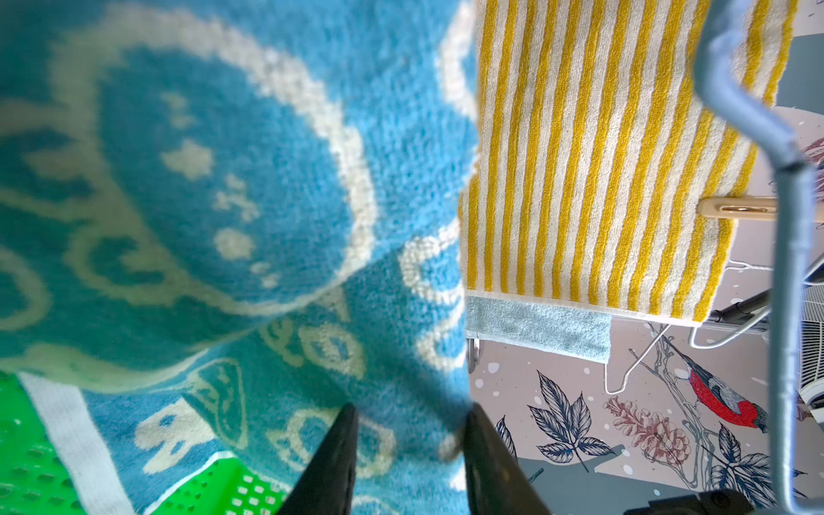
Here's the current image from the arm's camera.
What is the full left/right, up/down, forward/back move of the jaws toward the striped towel located at (605, 151), in cm?

About 15.0 centimetres to the right, 5.2 centimetres up and 17.0 centimetres forward.

What is the full left/right, up/down, forward/back move of the jaws toward the green basket located at (224, 490), in cm?

About 14.8 centimetres to the left, 17.5 centimetres down and 6.3 centimetres forward.

distance gripper fingertips→the light-blue towel located at (568, 331), in cm?

About 41.0 centimetres from the light-blue towel located at (568, 331).

